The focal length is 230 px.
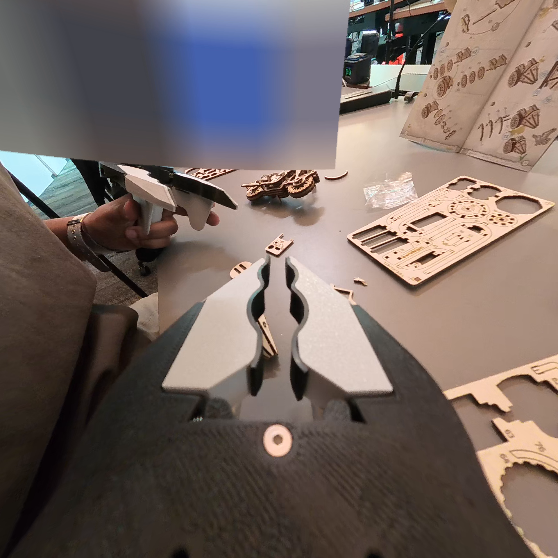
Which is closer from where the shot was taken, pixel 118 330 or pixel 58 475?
pixel 58 475

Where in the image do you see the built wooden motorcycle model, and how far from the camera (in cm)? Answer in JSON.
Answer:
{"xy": [280, 184], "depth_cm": 31.6}

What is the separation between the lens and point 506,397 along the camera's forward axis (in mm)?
133

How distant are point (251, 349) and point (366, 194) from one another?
11.06 inches

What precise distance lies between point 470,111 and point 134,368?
16.89 inches

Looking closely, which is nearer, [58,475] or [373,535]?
[373,535]

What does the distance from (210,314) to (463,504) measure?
0.261ft

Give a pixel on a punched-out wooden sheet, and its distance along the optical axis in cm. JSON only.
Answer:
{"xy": [447, 229], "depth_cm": 22.6}

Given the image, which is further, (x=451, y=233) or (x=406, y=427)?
(x=451, y=233)

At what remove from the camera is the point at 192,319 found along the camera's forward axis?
0.086 metres

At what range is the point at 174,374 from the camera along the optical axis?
0.067 m

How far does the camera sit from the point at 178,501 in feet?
0.137

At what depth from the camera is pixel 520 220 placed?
0.212 m

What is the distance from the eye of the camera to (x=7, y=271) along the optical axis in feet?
0.569

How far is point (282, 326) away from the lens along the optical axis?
0.205 metres

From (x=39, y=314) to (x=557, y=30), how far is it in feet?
1.745

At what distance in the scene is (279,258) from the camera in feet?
0.867

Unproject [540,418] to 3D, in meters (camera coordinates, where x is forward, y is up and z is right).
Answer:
(0.127, -0.076, 0.142)

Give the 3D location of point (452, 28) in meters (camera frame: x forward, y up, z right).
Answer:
(0.285, 0.305, 0.211)
